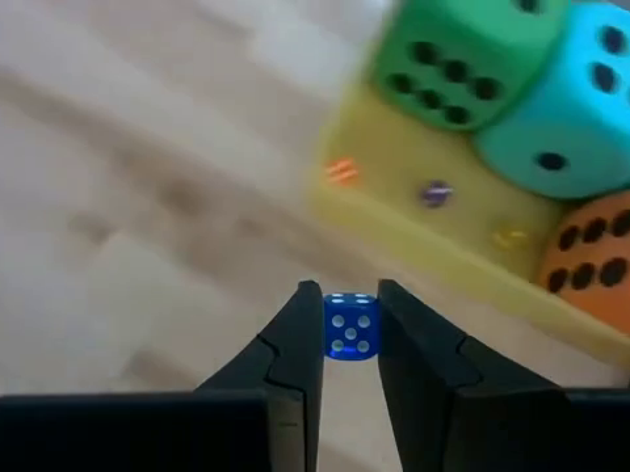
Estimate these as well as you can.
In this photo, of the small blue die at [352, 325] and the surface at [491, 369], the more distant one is the small blue die at [352, 325].
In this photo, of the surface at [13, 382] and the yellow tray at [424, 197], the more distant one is the yellow tray at [424, 197].
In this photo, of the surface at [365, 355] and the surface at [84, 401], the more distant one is the surface at [365, 355].
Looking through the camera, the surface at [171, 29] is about 25.8 centimetres away.
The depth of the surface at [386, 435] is 23.7 centimetres.
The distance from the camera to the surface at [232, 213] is 24.4 centimetres.
